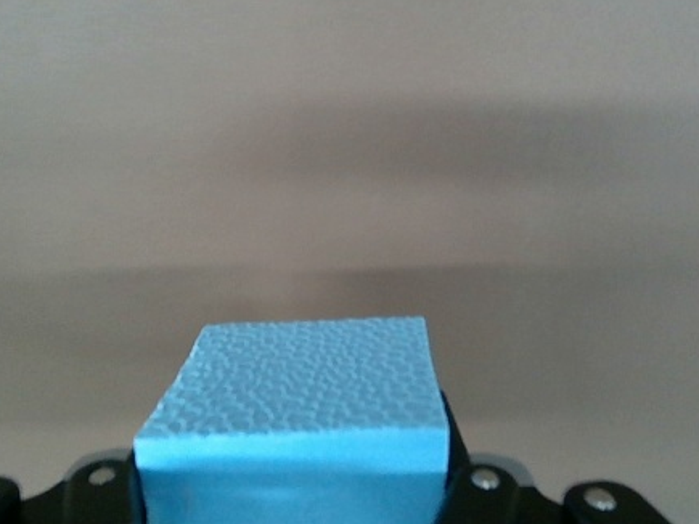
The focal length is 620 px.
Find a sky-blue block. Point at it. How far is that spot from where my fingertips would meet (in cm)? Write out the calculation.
Where the fingertips would meet: pixel (315, 420), depth ≈ 16.4 cm
Sky-blue block: pixel (293, 449), depth ≈ 12.3 cm
Ahead = object depth - fingertip depth = 12.3 - 16.4 = -4.1 cm
Right of the fingertips ≈ -0.2 cm
Down from the fingertips ≈ -0.9 cm
Distance = √(ahead² + right² + down²) = √((-4.1)² + (-0.2)² + (-0.9)²) = 4.2 cm
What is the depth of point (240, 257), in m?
0.244
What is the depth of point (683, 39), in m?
0.237
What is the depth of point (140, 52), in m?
0.223
